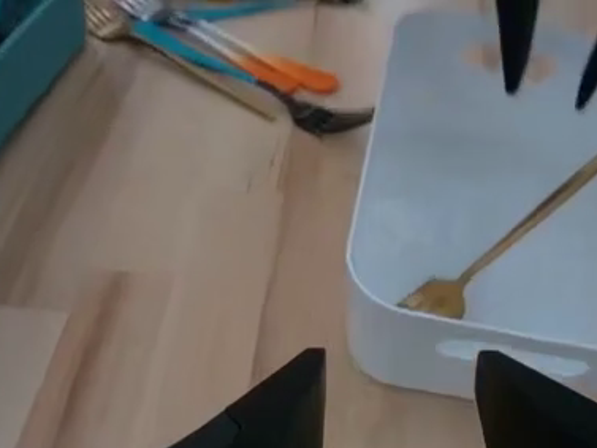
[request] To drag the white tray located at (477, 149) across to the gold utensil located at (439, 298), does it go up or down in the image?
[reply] Down.
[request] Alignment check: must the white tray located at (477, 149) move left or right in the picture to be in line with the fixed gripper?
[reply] Left.
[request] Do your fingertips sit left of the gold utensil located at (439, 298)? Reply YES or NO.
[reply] YES.
